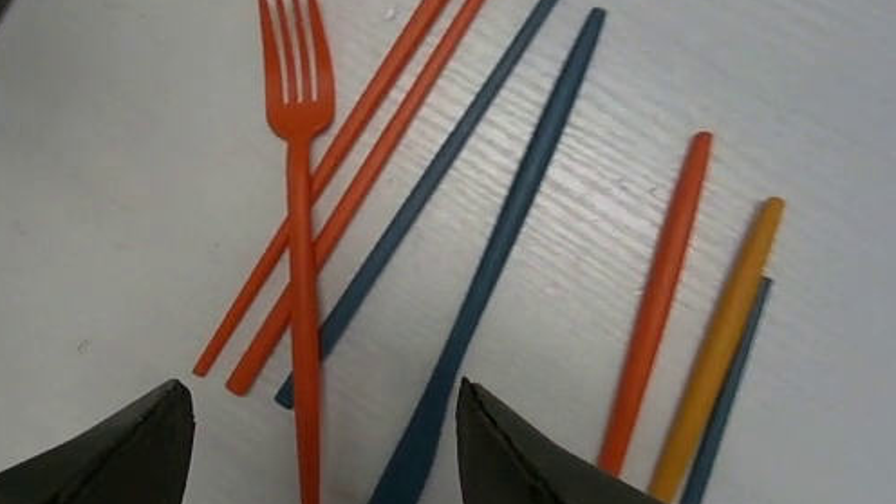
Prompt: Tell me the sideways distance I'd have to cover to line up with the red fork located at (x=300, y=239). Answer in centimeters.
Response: left by 1.1 centimetres

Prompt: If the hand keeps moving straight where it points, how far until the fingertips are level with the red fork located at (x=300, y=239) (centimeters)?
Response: 8.1 centimetres

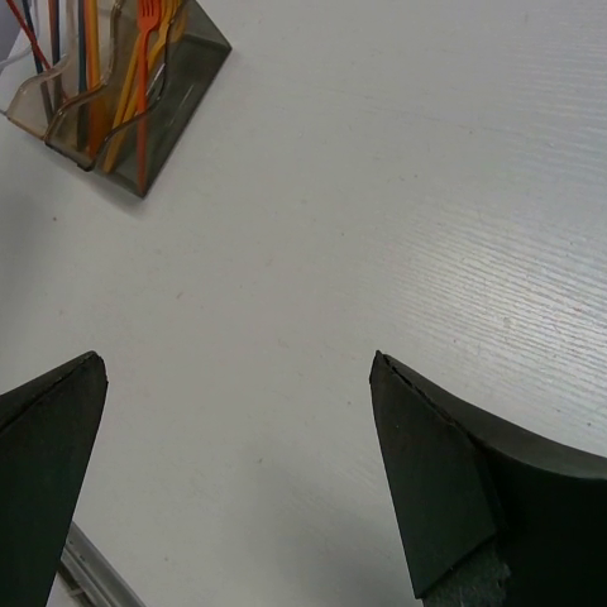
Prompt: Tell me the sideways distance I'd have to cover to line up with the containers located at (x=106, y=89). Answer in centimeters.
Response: left by 13.1 centimetres

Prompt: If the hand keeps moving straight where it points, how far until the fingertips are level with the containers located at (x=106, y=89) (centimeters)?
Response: 34.8 centimetres

